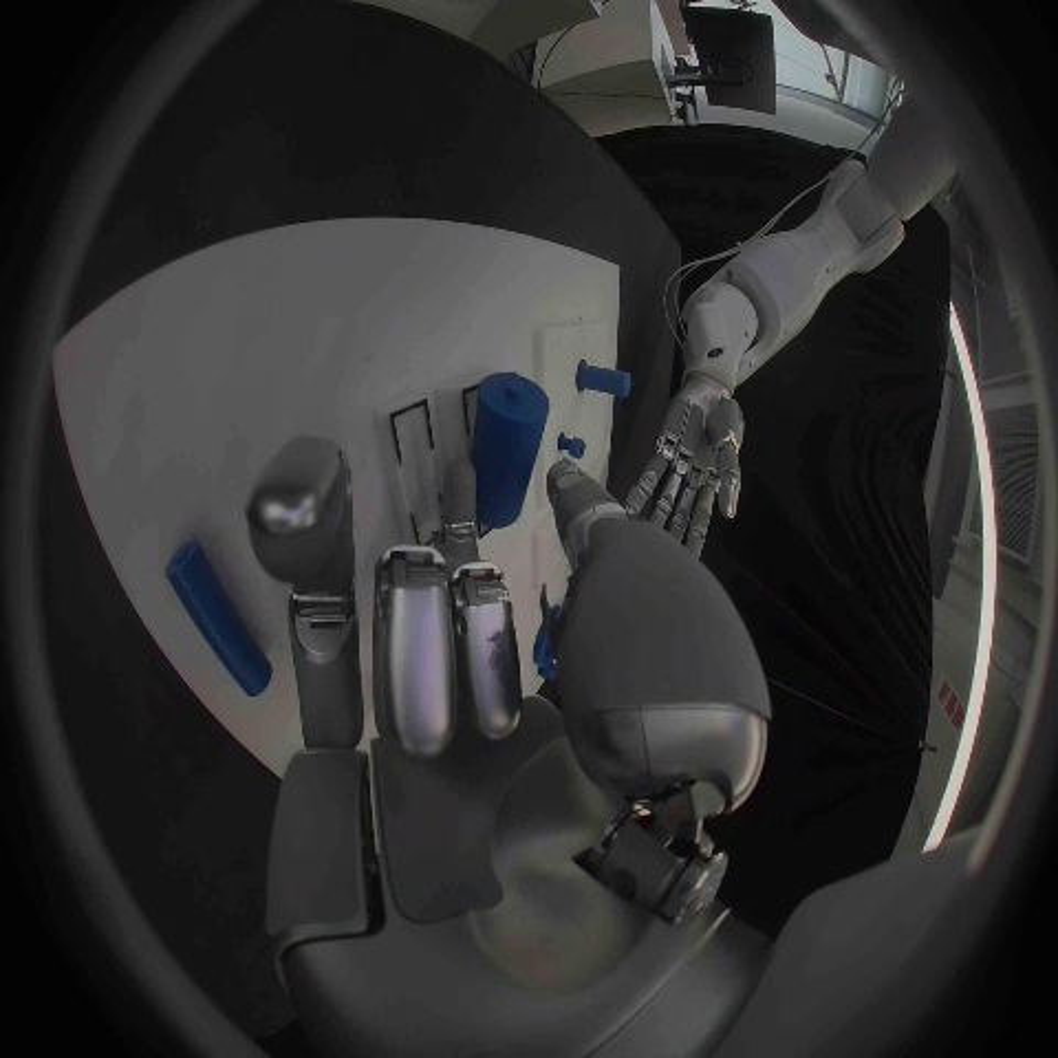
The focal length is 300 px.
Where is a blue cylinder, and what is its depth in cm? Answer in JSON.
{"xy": [508, 406], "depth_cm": 12.3}
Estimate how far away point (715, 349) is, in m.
0.295
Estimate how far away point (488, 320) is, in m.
0.150
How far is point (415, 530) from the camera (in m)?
0.143
